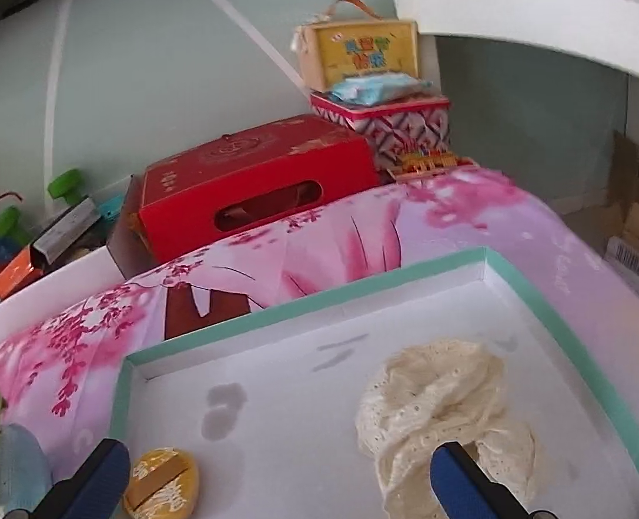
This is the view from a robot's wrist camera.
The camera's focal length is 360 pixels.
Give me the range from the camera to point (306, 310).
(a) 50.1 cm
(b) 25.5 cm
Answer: b
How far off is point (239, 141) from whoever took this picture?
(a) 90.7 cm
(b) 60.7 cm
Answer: b
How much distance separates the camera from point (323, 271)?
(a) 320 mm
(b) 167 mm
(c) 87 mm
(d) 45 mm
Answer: a
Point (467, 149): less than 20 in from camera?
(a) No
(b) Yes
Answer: a
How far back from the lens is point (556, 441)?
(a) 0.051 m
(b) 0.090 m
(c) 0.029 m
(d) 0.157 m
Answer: d
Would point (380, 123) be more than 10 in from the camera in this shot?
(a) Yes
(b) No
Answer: a
